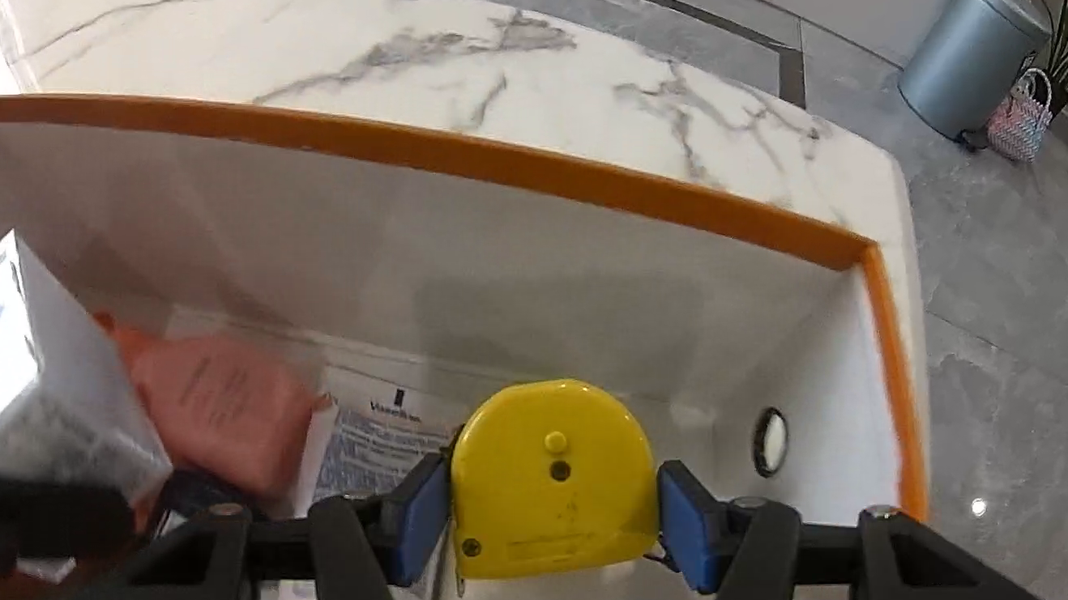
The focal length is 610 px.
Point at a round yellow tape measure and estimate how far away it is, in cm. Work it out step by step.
Location: (549, 468)
Endpoints: (541, 382), (560, 571)
Size in pixels = √((560 − 541)² + (571 − 382)²) = 190 px
Real size ≈ 4.4 cm
Depth = focal length × real size / size in pixels = 610 × 4.4 / 190 = 14.1 cm
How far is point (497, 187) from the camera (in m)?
0.147
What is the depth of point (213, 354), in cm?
17.2
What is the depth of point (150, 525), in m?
0.152
